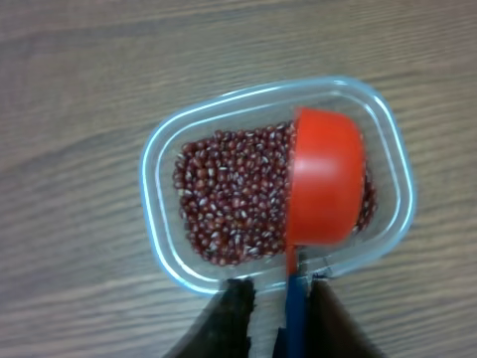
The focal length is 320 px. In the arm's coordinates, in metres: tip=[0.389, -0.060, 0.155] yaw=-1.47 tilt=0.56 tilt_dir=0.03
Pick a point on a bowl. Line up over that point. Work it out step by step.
Bowl: at (264, 104)
Going straight down, the gripper lands at: (275, 252)
Gap right in the picture ≈ -0.008 m
Gap up in the picture ≈ 0.094 m
Picture right, in the arm's axes = (cos(yaw), sin(yaw)) = (cos(-1.47), sin(-1.47)) = (0.101, -0.995)
Picture up, in the arm's axes = (-sin(yaw), cos(yaw)) = (0.995, 0.101)
Move = gap right * picture right + gap up * picture up = -0.008 * (0.101, -0.995) + 0.094 * (0.995, 0.101) = (0.093, 0.017) m
New position = tip + move = (0.389, -0.060) + (0.093, 0.017) = (0.482, -0.043) m
Length of the move = sqrt(0.093^2 + 0.017^2) = 0.095 m
Lined up already (within 0.02 m)? 0.095 >= 0.02, so no
